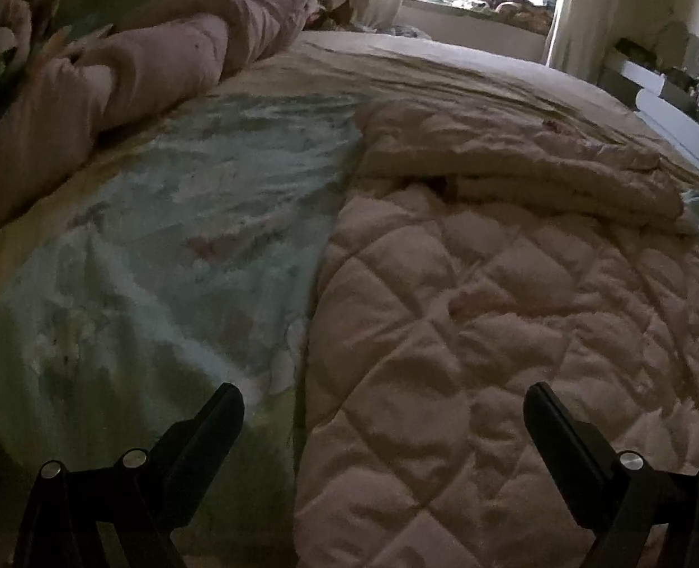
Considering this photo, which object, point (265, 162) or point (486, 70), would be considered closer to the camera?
point (265, 162)

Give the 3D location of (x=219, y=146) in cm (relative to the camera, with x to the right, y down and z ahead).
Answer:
(-20.0, -20.7, 46.5)

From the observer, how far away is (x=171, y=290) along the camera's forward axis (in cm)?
25.2

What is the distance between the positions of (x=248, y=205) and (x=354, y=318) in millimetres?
212

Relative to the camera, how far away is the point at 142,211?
1.124ft

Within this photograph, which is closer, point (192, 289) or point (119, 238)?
point (192, 289)

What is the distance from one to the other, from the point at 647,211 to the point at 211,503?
50.2 centimetres

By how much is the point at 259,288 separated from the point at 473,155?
23.3 centimetres

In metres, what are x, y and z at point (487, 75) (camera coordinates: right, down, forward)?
(0.399, -0.635, 0.837)

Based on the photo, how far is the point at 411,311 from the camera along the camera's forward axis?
0.192m

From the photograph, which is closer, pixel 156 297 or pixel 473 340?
pixel 473 340

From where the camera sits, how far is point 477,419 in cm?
14.3

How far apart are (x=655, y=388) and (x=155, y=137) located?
722 mm

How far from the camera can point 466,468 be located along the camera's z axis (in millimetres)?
127

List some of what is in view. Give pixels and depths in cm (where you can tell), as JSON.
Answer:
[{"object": "rolled pink duvet", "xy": [102, 83]}, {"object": "light green floral blanket", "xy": [157, 250], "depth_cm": 29.0}, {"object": "thick band", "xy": [522, 160]}, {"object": "large pale pink quilted coat", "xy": [494, 361], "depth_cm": 17.0}]

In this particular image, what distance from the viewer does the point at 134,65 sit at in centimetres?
44.6

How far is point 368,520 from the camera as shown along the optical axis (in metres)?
0.113

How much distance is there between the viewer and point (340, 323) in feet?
0.639
